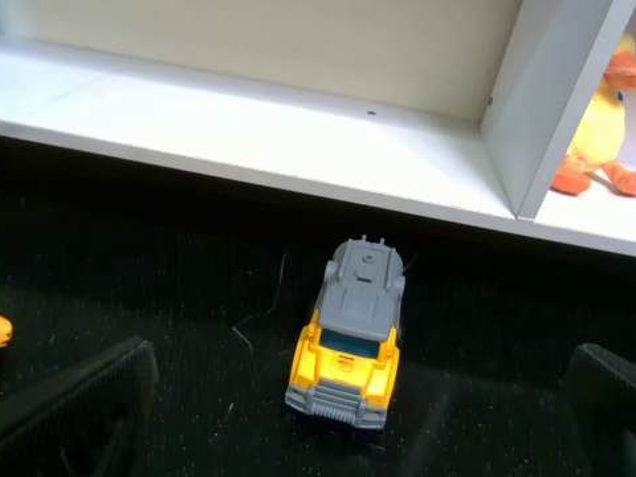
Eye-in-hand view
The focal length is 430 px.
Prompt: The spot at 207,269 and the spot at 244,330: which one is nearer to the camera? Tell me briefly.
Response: The spot at 244,330, it seems.

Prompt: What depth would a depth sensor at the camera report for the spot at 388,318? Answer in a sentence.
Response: It's roughly 9.0 inches from the lens.

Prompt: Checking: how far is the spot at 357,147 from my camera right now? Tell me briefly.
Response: Maybe 13.8 inches.

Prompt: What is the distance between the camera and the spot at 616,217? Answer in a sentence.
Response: It's about 12.0 inches away.

